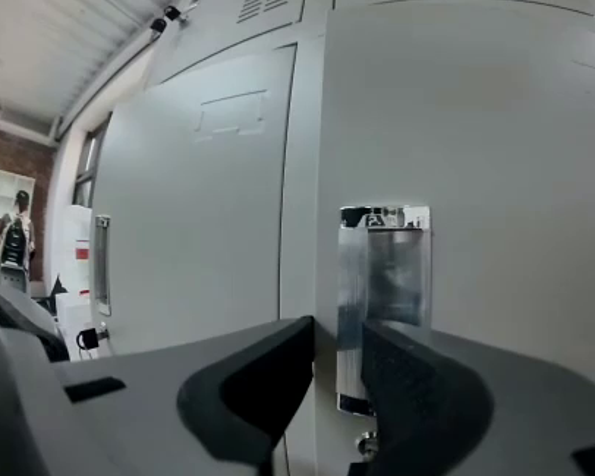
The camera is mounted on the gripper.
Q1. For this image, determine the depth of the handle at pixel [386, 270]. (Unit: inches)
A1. 4.5

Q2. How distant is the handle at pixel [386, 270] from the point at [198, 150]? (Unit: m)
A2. 0.170

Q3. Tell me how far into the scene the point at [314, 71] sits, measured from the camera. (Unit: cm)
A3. 13.4

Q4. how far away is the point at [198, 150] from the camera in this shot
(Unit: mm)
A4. 173

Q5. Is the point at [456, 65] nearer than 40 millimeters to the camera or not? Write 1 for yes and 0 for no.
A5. 0

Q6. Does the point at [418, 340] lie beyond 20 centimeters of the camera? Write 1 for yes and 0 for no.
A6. 0

